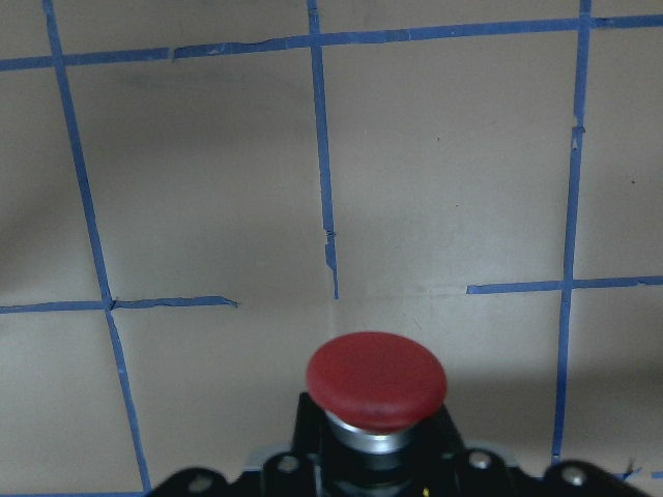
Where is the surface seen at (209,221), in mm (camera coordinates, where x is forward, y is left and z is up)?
(478, 127, 24)

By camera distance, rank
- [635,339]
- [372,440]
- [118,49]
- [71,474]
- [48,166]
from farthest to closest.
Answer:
1. [71,474]
2. [635,339]
3. [48,166]
4. [118,49]
5. [372,440]

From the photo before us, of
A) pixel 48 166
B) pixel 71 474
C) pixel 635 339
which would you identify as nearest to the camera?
pixel 48 166

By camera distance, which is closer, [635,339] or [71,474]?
[635,339]

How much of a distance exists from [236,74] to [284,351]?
11.20 inches

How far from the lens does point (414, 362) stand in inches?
5.61

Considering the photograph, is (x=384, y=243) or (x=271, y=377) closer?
(x=384, y=243)

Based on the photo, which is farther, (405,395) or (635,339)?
(635,339)

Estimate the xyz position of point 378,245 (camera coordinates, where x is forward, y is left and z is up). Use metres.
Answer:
(0.481, -0.042, 0.000)

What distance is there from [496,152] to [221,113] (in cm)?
26.3

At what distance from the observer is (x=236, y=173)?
0.465 metres

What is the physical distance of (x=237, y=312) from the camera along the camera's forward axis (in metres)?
0.504

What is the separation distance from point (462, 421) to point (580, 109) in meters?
0.346

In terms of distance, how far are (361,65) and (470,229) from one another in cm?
18.9

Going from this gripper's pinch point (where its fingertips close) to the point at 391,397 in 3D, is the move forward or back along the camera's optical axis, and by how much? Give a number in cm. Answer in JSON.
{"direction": "back", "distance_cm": 3.0}

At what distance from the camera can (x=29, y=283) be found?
1.646ft

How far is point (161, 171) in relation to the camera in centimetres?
46.6

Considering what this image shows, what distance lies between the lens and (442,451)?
12.1cm

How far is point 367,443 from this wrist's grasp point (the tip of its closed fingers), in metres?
0.031

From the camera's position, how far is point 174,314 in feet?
1.663

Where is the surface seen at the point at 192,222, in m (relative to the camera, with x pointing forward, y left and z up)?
(0.479, 0.145, 0.023)

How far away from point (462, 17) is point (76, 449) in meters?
0.621

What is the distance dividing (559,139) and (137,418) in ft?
1.758

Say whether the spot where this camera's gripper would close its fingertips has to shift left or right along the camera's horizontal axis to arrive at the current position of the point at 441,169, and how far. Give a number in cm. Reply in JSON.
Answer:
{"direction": "right", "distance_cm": 8.9}

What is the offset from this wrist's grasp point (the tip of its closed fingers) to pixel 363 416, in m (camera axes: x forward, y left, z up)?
(-0.033, 0.004, 0.015)

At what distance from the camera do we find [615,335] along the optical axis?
0.502 meters

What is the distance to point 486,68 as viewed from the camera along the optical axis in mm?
434
